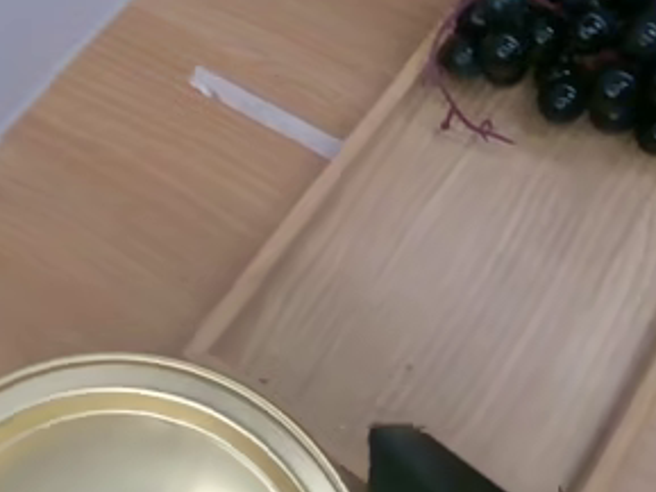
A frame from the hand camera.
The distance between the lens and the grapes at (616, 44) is 14 in.
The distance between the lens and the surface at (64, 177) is 13 in.
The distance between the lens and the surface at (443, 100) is 15 in.
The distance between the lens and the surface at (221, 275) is 13 in.
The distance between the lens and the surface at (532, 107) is 15 in.
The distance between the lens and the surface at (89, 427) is 9 in.
